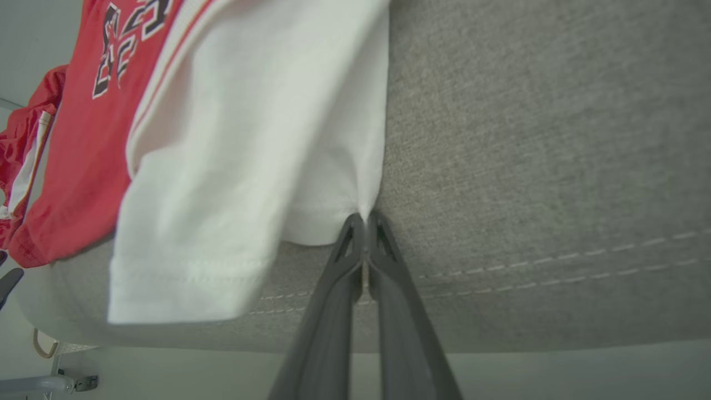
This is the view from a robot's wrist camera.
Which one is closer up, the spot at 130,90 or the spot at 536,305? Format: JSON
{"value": "spot at 536,305"}

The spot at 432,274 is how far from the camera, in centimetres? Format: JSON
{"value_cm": 8.7}

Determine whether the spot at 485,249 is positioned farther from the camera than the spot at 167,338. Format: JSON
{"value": false}

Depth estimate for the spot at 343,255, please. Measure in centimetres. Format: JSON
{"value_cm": 8.5}

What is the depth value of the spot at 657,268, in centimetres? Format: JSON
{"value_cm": 6.6}

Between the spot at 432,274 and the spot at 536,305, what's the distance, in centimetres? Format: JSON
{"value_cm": 3.0}

